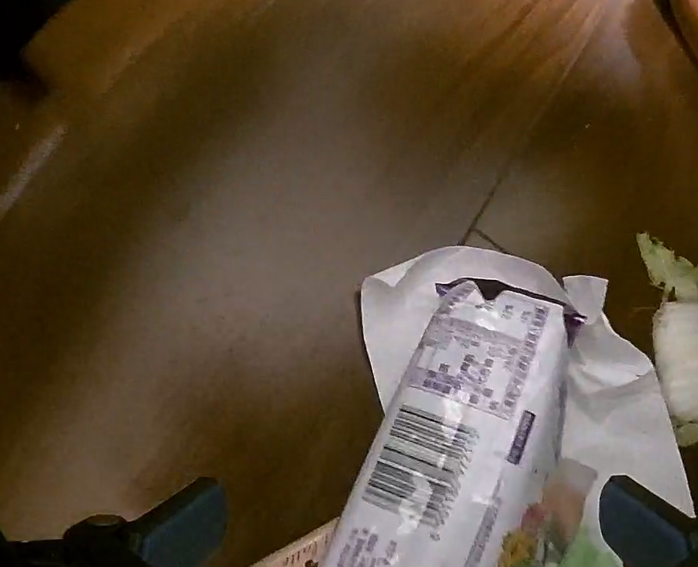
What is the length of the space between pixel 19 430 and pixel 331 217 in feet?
0.489

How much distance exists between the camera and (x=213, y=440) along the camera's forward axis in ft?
0.676

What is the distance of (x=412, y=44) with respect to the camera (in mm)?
269

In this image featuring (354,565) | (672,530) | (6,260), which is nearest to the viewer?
(672,530)

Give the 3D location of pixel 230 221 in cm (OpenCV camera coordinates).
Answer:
(-4.7, -2.5, 22.8)

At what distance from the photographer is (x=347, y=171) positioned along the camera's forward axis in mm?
244

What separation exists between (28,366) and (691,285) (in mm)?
308

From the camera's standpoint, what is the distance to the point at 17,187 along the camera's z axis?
21.2cm

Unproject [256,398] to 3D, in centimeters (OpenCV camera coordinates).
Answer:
(-3.5, 4.2, 21.3)

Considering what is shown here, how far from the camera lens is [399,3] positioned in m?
0.274

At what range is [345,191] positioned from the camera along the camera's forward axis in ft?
0.792

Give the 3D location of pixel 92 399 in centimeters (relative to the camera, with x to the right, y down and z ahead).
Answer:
(-9.6, 4.0, 20.0)

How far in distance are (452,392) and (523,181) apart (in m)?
0.137

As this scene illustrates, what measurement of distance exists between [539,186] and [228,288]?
14.9 centimetres

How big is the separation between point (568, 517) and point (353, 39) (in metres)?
0.226

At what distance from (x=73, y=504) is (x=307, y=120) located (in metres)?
0.180

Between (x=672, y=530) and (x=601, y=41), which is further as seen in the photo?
(x=601, y=41)

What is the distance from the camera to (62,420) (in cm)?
19.6

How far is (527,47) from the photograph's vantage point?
0.285 metres

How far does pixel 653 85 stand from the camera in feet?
0.992

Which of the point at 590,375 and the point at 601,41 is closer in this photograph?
the point at 590,375

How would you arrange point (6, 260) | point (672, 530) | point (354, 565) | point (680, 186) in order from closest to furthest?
point (672, 530) < point (354, 565) < point (6, 260) < point (680, 186)

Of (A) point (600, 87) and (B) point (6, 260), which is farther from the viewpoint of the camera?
(A) point (600, 87)
